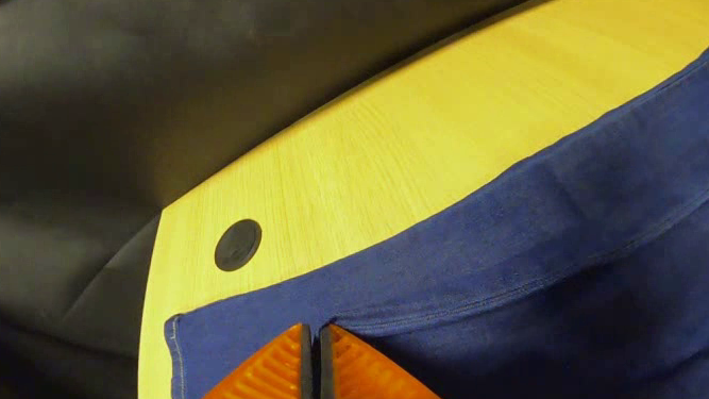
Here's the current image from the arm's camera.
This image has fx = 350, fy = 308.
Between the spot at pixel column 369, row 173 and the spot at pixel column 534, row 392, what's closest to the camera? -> the spot at pixel column 534, row 392
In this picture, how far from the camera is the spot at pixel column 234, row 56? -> 265 mm
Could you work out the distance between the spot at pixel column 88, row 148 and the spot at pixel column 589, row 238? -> 421 mm
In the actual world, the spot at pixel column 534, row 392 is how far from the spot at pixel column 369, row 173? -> 196 mm
